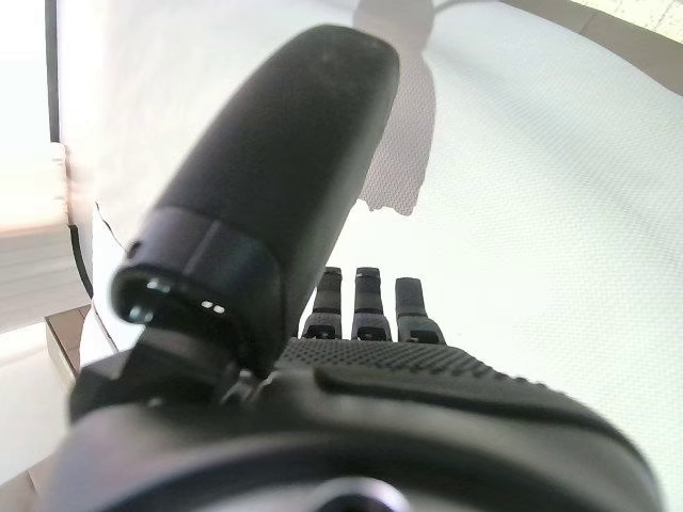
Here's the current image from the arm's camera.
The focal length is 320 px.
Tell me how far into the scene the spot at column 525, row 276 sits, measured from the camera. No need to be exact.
26 cm
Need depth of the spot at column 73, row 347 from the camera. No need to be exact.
225 cm
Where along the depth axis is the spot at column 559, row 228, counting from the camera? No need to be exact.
25 cm
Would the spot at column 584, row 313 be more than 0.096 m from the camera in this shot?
yes
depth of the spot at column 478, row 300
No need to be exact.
28 cm
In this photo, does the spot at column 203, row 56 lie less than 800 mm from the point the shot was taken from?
yes
